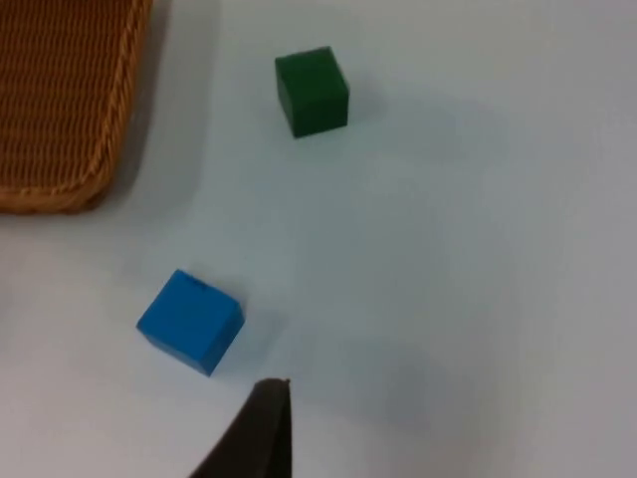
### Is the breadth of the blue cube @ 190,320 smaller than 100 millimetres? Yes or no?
Yes

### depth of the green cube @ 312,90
Approx. 480 millimetres

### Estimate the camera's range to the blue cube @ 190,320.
Approx. 402 millimetres

